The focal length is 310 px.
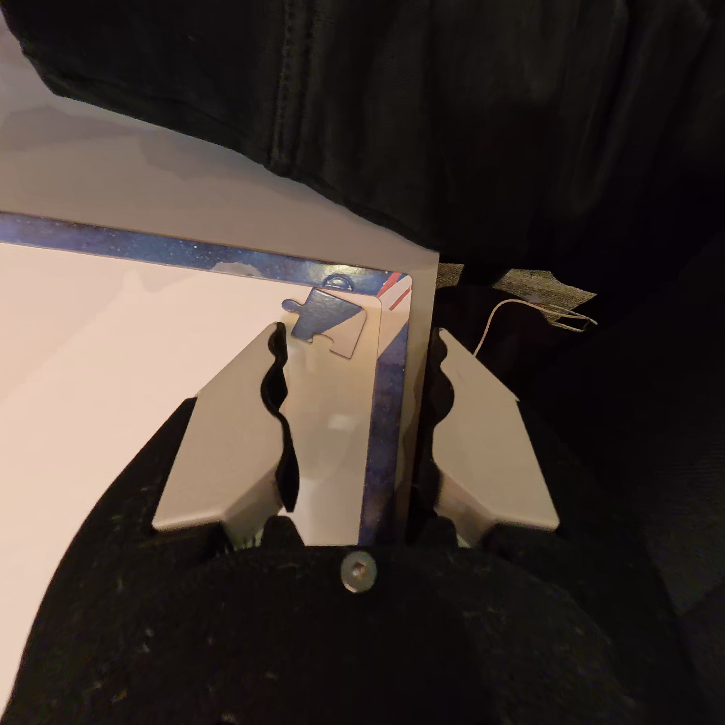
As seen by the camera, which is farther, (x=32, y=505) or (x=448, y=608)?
(x=32, y=505)

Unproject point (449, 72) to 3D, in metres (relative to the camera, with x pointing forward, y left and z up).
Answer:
(0.115, -0.032, 0.109)

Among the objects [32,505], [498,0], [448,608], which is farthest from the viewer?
[32,505]

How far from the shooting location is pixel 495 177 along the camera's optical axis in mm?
141

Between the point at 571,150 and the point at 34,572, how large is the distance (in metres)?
0.291

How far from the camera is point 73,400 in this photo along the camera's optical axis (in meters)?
0.138

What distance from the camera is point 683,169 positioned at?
0.132 meters

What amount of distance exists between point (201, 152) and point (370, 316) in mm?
125

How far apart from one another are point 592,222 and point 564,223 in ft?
0.050

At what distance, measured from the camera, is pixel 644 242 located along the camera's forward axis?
6.19 inches

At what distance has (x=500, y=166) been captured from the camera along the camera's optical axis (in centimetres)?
13.9

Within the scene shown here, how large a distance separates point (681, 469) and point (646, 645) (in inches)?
3.17

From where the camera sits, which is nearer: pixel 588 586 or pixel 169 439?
pixel 588 586

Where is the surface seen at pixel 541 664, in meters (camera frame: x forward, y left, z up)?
(0.041, -0.024, -0.040)

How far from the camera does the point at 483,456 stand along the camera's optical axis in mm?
74

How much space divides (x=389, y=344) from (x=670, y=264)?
14.7cm

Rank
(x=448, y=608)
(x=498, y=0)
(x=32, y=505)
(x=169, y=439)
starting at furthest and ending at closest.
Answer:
1. (x=32, y=505)
2. (x=498, y=0)
3. (x=169, y=439)
4. (x=448, y=608)

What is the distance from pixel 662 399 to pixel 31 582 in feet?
0.825

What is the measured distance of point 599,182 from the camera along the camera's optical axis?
5.76 inches

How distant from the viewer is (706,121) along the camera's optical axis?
0.396ft

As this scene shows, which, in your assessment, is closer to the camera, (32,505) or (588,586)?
(588,586)

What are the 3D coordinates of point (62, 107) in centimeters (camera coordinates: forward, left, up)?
(16.1, 15.6, 13.3)

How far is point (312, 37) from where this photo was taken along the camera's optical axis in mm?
96
